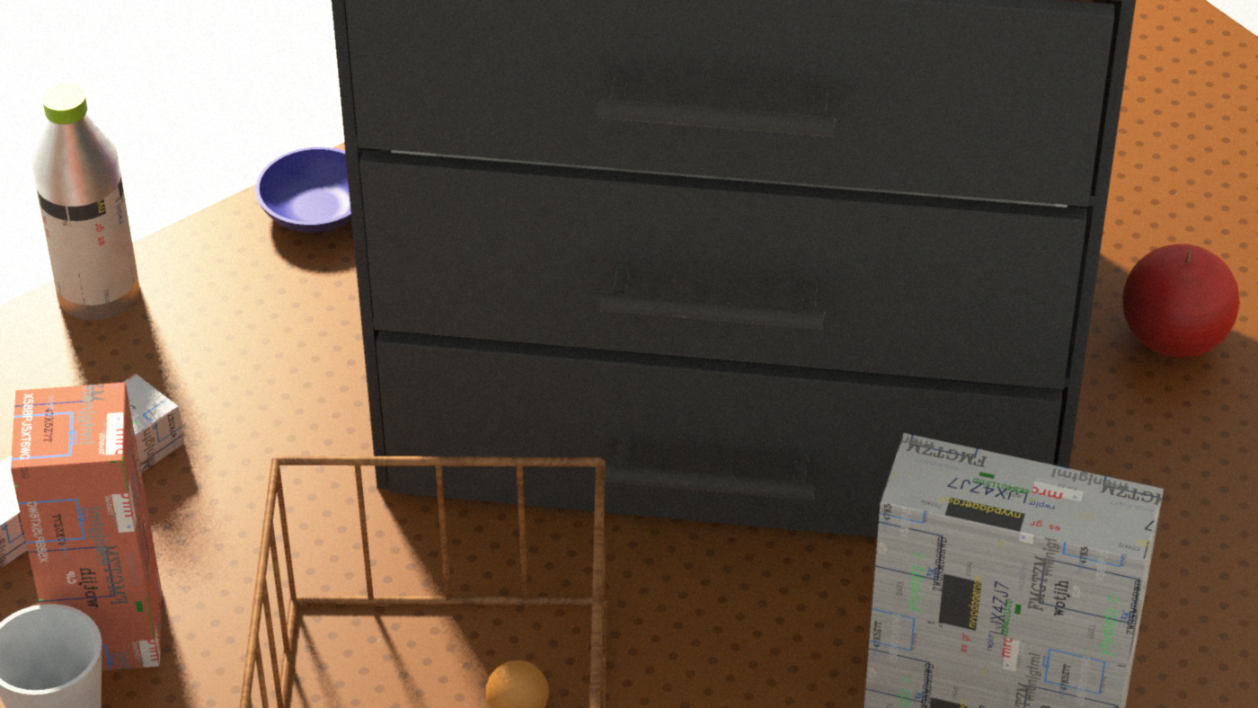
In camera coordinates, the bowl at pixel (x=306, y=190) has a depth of 229 cm.
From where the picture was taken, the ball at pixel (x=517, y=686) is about 191 cm away.
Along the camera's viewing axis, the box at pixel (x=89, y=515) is 186 cm out.
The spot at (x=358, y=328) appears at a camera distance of 219 cm.
